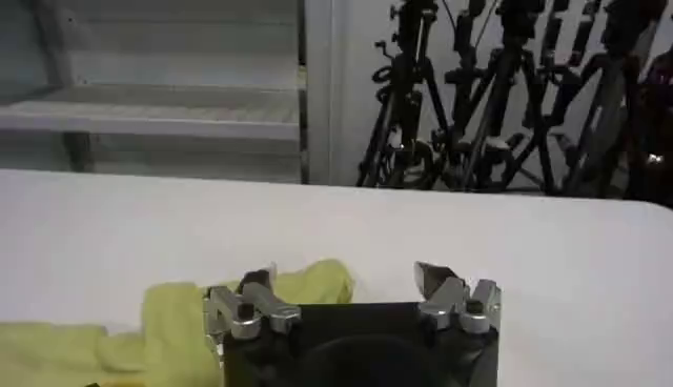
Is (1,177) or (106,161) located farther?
(106,161)

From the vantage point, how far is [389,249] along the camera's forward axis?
0.31 metres

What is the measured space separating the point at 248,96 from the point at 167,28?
35.3 cm

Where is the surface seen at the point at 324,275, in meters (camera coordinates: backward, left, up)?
(-0.271, 0.013, -0.058)

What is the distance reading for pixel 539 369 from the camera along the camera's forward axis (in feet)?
0.68

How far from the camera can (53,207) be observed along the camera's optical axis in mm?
360

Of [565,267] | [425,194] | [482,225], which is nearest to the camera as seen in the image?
[565,267]

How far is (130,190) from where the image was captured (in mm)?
397

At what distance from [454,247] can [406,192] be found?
0.360 feet

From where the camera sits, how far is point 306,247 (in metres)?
0.31

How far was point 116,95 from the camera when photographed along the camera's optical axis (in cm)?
108.3

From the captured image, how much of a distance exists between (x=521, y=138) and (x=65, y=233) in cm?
111.4

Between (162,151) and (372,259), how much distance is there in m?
1.20

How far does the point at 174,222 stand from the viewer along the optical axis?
34.1 cm

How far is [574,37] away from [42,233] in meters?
1.42

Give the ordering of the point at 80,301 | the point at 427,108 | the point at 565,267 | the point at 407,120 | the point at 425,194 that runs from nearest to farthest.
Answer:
1. the point at 80,301
2. the point at 565,267
3. the point at 425,194
4. the point at 407,120
5. the point at 427,108

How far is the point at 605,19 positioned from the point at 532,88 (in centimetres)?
30.1

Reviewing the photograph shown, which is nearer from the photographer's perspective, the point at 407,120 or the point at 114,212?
the point at 114,212

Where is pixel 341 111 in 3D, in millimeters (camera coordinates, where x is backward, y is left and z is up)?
(-1303, -2, 329)

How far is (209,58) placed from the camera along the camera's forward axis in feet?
3.75

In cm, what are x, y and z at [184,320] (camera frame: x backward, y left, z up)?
(-23.2, 10.5, -8.0)

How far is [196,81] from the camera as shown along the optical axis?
1.18 meters

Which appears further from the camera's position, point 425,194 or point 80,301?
point 425,194
